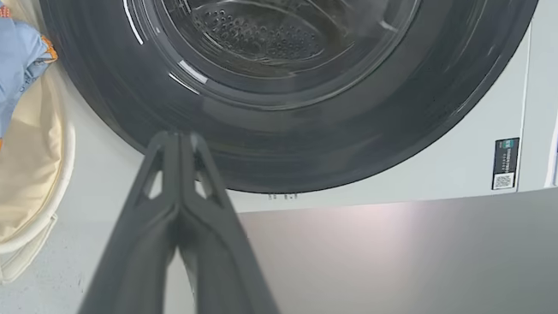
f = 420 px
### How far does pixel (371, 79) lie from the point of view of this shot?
47.2 cm.

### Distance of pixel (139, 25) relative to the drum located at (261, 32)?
14.1 cm.

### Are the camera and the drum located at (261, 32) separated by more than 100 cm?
No.

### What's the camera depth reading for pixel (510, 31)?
41.5 cm.

